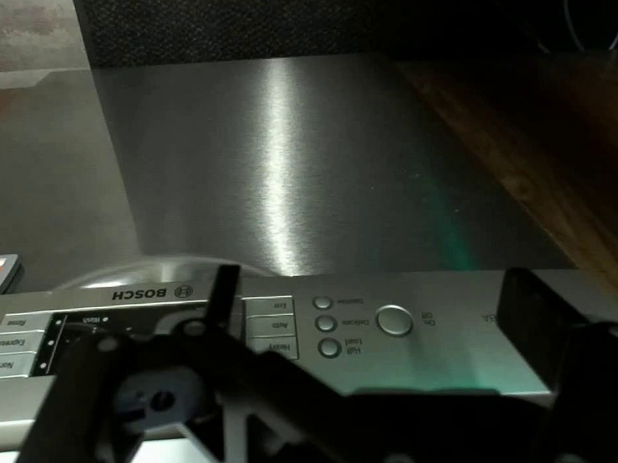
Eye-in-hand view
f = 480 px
The z-distance from the camera to the spot at (31, 250) is 374 mm.
Between the round power button located at (394, 319) and the spot at (278, 233), the distance is 134 mm.
As far as I can tell, the spot at (294, 133) is 565 mm from the camera.
From where the picture was taken, the metal dishwasher located at (209, 159) is about 511 mm away.
The straight-line distance between the spot at (84, 296) and the metal dishwasher located at (209, 159) is 245 mm.
The z-distance from the camera to the spot at (323, 317) is 290 mm.
Between the round power button located at (394, 319) and the spot at (278, 233), the greater distance from the camera belongs to the spot at (278, 233).
Of the spot at (84, 296) and the spot at (343, 214), the camera is farther from the spot at (343, 214).
